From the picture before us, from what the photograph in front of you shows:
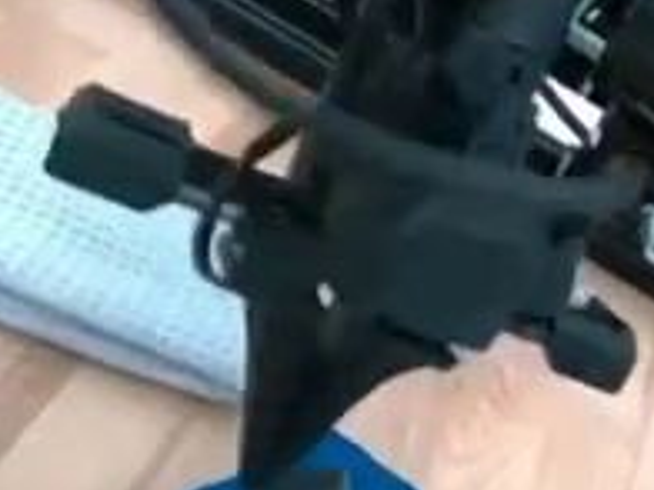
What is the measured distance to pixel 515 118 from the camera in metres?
0.291

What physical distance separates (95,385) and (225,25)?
10.88 inches

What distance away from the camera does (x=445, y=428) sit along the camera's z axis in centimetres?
47.6

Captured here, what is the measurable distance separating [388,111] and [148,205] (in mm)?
68

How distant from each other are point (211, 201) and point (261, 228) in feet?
0.053

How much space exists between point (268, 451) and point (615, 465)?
23.6cm

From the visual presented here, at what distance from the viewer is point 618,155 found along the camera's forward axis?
594mm

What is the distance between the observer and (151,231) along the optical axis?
463 millimetres

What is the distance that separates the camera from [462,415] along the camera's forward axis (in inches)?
19.10

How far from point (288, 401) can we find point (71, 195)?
0.578ft

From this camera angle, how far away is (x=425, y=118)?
288 millimetres

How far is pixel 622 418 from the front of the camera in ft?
1.733

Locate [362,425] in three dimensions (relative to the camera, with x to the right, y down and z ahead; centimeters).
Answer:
(1.6, 7.7, 45.7)

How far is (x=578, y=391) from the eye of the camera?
0.530 m

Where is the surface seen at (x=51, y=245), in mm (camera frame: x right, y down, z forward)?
(-103, 1, 434)

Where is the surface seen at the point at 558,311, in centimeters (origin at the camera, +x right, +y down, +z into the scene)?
(6.5, 1.9, 29.6)

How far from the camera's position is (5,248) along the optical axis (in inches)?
16.63
